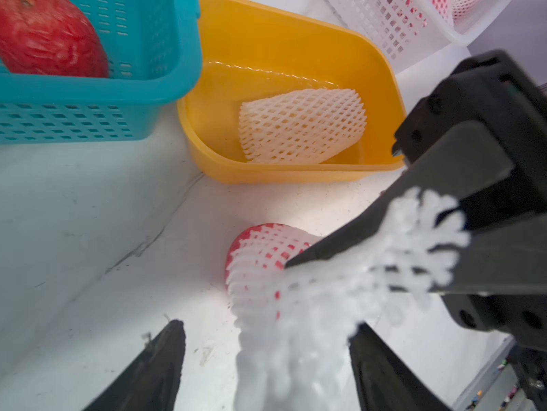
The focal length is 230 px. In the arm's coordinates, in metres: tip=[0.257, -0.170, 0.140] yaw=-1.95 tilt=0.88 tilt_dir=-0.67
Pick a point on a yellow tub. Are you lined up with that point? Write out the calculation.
Yellow tub: at (267, 68)
Spot straight below the gripper: (224, 313)
Error right in the image ~ 0.032 m
Error up in the image ~ 0.258 m
Image right, in the arm's axes = (cos(yaw), sin(yaw)) = (cos(-1.95), sin(-1.95)) = (-0.370, -0.929)
Image up, in the arm's axes = (-sin(yaw), cos(yaw)) = (0.929, -0.370)
Move = error right * image right + error up * image up = 0.032 * (-0.370, -0.929) + 0.258 * (0.929, -0.370) = (0.228, -0.125) m
New position = tip + move = (0.257, -0.170) + (0.228, -0.125) = (0.485, -0.295) m
Length of the move = sqrt(0.228**2 + (-0.125)**2) = 0.260 m
Lined up (within 0.02 m)? 0.260 >= 0.02, so no
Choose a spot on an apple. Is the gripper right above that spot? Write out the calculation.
Apple: at (44, 39)
Spot straight below the gripper: (224, 313)
Error right in the image ~ -0.143 m
Error up in the image ~ 0.164 m
Image right, in the arm's axes = (cos(yaw), sin(yaw)) = (cos(-1.95), sin(-1.95)) = (-0.370, -0.929)
Image up, in the arm's axes = (-sin(yaw), cos(yaw)) = (0.929, -0.370)
Move = error right * image right + error up * image up = -0.143 * (-0.370, -0.929) + 0.164 * (0.929, -0.370) = (0.205, 0.072) m
New position = tip + move = (0.257, -0.170) + (0.205, 0.072) = (0.462, -0.098) m
Length of the move = sqrt(0.205**2 + 0.072**2) = 0.217 m
Lined up (within 0.02 m)? 0.217 >= 0.02, so no
